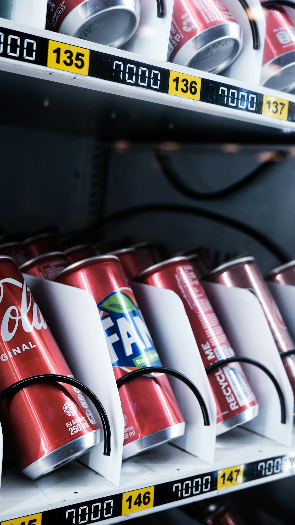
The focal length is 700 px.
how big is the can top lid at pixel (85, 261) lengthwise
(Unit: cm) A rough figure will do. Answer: 5 cm.
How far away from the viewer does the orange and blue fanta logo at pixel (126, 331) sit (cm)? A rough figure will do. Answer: 48 cm.
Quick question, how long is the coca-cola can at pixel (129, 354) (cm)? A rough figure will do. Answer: 13 cm.
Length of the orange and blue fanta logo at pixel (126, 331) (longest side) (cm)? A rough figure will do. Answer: 6 cm.
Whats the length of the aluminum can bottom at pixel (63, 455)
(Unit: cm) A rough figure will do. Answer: 5 cm.
